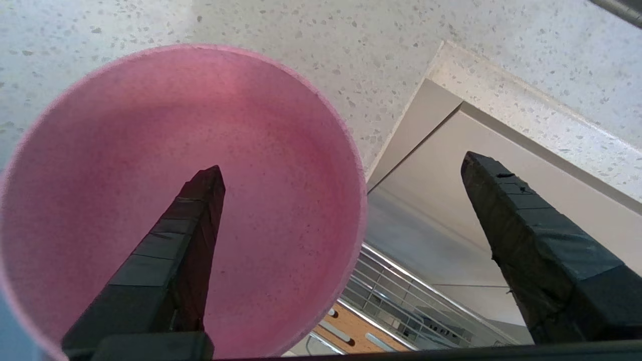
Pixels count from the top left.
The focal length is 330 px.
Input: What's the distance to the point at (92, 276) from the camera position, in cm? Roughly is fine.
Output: approximately 13 centimeters
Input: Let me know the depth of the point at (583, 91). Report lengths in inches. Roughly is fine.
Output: approximately 9 inches
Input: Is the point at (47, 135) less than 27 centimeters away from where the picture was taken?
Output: yep
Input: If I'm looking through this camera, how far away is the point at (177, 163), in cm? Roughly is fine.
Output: approximately 17 centimeters
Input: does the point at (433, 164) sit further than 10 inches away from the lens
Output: yep
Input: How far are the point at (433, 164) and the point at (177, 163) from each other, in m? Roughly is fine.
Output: approximately 0.27 meters
